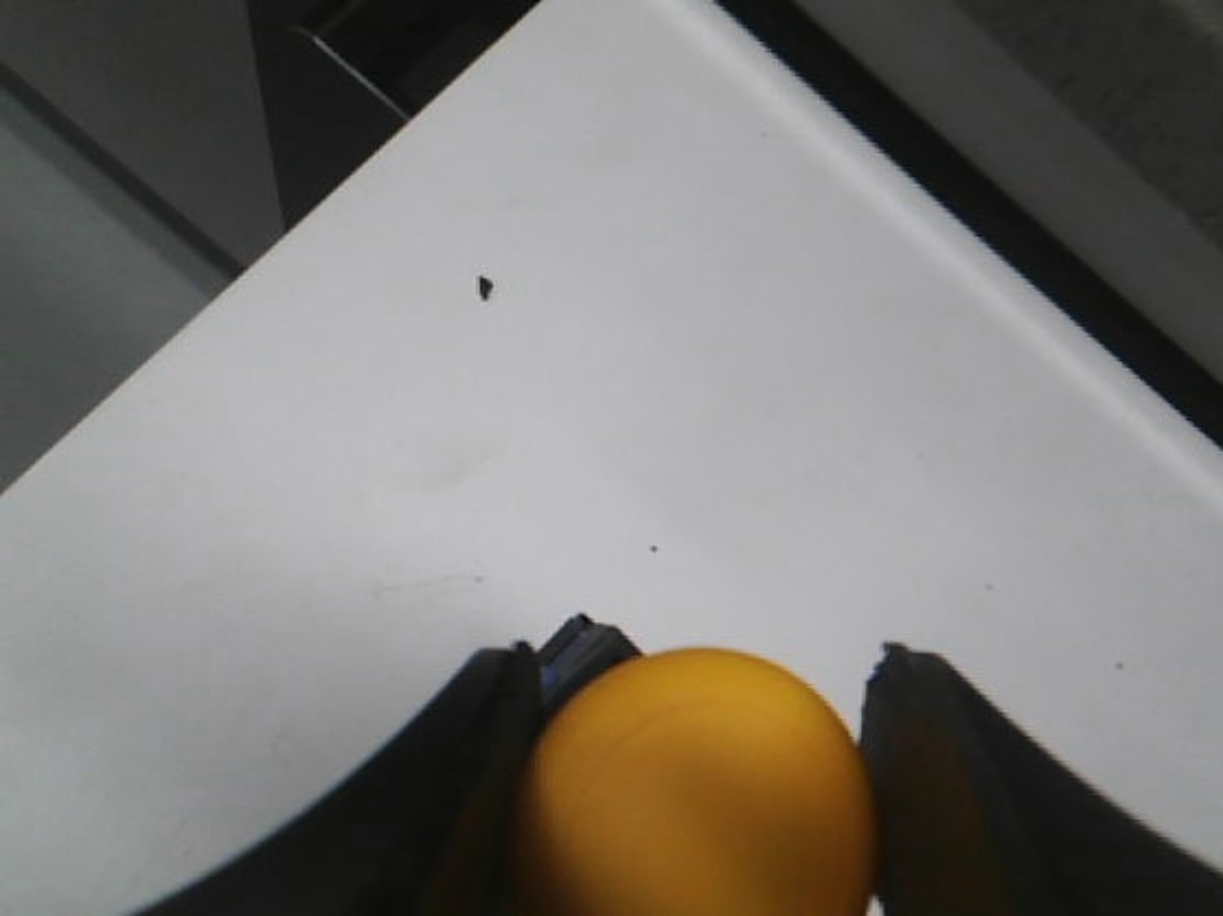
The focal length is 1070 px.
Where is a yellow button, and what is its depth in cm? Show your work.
Location: (693, 853)
Edges: (513, 849), (873, 849)
Size in the image = 873 - 513 = 360 px
Actual size ≈ 3.6 cm
Depth = focal length × actual size / size in the image = 1070 × 3.6 / 360 = 10.7 cm
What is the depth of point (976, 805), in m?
0.088
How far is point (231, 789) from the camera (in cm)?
23.2
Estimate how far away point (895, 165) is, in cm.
32.5
